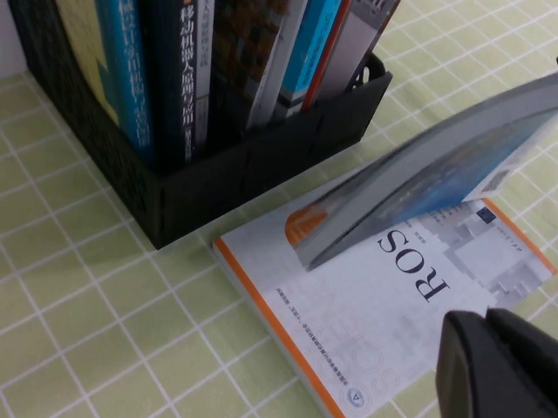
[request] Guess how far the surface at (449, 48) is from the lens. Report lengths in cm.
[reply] 70.6 cm
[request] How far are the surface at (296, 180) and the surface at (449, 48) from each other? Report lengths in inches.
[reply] 12.6 in
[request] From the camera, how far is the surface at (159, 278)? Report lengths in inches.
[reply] 18.3 in
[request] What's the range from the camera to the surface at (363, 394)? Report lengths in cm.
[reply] 42.3 cm
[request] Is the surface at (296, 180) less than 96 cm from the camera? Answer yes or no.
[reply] yes
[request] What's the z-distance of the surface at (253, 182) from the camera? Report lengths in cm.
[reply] 49.3 cm
